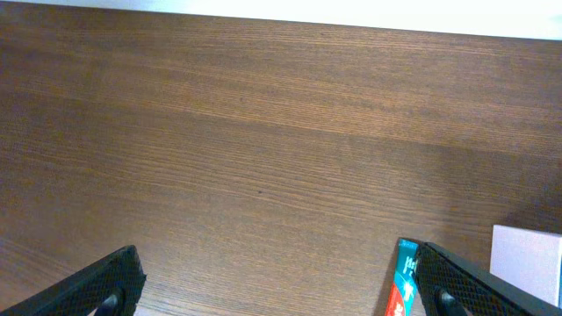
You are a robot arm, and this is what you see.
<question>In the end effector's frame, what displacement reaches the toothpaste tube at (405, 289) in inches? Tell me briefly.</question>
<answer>Should be 5.5 inches to the right, 8.0 inches down and 6.0 inches forward.</answer>
